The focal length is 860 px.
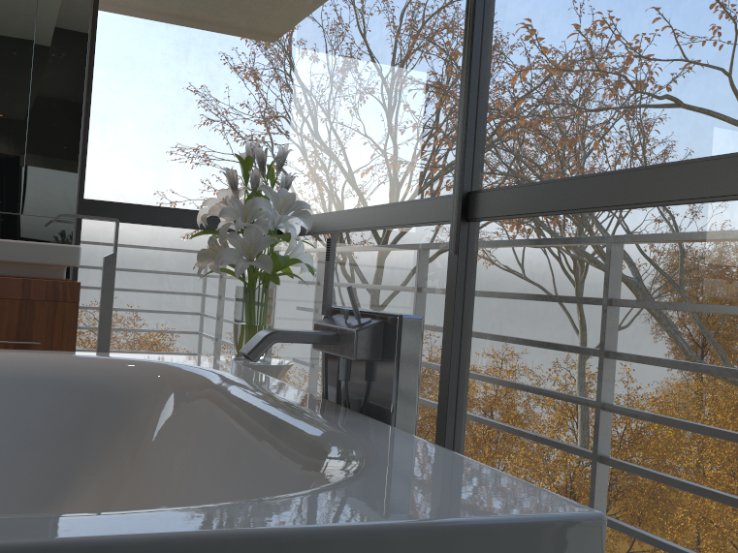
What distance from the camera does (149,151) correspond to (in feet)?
21.2

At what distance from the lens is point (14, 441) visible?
239cm

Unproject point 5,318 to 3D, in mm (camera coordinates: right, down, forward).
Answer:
(-1417, 163, 3360)

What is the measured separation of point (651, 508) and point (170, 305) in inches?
1872

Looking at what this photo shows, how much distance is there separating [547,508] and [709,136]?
2.43 m

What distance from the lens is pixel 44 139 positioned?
3.84 meters

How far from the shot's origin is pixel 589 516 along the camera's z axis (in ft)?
3.49

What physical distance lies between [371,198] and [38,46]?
2.01 meters

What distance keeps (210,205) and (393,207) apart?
0.65 m

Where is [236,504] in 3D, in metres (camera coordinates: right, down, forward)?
(-0.15, 0.26, 0.99)

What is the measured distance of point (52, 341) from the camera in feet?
11.3

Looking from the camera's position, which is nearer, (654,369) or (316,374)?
(654,369)

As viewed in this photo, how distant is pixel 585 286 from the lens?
11.1 ft

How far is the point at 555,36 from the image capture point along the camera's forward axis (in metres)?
3.82

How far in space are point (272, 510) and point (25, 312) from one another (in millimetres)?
2715

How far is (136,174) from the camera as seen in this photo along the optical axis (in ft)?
21.1

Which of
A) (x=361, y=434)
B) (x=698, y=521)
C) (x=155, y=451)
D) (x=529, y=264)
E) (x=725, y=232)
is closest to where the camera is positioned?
(x=361, y=434)

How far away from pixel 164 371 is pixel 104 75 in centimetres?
449

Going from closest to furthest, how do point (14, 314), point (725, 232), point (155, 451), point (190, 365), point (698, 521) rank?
point (155, 451) → point (190, 365) → point (14, 314) → point (725, 232) → point (698, 521)

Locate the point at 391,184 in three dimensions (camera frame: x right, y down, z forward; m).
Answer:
(0.55, -2.26, 21.12)

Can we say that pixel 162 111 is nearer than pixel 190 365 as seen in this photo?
No

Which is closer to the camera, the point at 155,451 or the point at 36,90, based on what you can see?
the point at 155,451

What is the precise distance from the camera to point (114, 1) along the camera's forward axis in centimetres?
964
